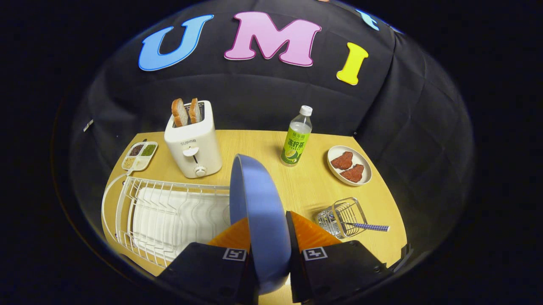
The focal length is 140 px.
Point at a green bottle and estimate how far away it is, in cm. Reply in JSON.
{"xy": [300, 127], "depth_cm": 34.1}
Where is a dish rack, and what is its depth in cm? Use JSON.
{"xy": [172, 214], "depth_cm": 24.3}
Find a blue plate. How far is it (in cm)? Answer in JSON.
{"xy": [268, 240], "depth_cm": 7.4}
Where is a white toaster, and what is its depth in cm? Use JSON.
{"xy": [191, 139], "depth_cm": 25.2}
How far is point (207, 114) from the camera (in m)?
0.31
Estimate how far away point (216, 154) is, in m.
0.34
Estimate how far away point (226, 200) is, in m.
0.31
